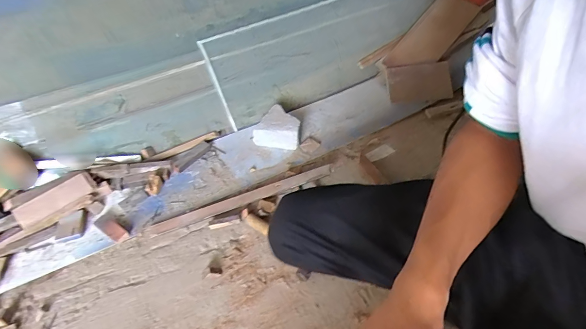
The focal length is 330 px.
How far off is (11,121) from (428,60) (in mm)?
1278

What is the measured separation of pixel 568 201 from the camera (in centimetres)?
26.8

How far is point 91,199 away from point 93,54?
1.292ft

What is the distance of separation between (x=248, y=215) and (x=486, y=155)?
598 millimetres

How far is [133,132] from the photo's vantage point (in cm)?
96.3

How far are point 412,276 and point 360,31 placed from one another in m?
1.128

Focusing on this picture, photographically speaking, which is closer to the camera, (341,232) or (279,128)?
(341,232)

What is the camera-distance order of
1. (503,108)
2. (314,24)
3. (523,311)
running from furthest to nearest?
(314,24)
(523,311)
(503,108)

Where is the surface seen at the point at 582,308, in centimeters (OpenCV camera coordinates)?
(30.3, 15.1, 34.6)

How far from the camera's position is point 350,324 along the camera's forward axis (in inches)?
26.22

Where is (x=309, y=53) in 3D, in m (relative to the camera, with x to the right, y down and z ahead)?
(0.058, -0.386, 1.150)

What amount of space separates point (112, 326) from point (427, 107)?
3.393ft

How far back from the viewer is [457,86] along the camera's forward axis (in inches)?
42.47

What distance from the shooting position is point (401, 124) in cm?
104.9

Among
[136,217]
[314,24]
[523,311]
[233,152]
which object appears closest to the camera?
[523,311]

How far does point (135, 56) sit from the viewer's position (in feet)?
3.157

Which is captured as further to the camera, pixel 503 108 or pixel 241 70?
pixel 241 70

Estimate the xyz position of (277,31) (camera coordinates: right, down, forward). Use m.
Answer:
(-0.051, -0.442, 1.096)

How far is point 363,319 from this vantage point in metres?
0.672

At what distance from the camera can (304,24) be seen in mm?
1144

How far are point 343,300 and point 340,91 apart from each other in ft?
2.428

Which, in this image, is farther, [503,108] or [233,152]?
[233,152]

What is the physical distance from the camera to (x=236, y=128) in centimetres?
108.1
